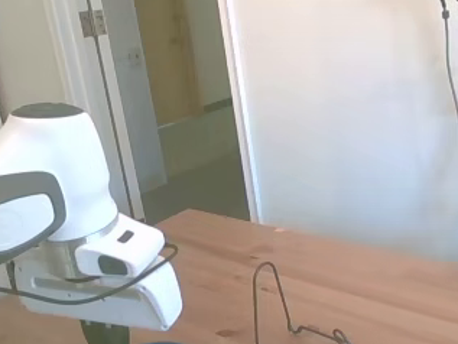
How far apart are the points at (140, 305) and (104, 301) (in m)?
0.046
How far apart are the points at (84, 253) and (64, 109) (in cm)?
14.9
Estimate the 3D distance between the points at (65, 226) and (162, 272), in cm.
11.3
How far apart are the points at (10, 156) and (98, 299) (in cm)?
20.1
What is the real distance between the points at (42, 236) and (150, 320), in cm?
16.0
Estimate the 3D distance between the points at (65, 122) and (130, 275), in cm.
16.9
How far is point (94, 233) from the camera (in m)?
0.590
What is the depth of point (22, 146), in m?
0.532
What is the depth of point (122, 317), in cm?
63.4
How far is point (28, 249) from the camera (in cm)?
53.2
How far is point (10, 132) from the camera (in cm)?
53.7
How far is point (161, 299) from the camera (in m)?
0.604
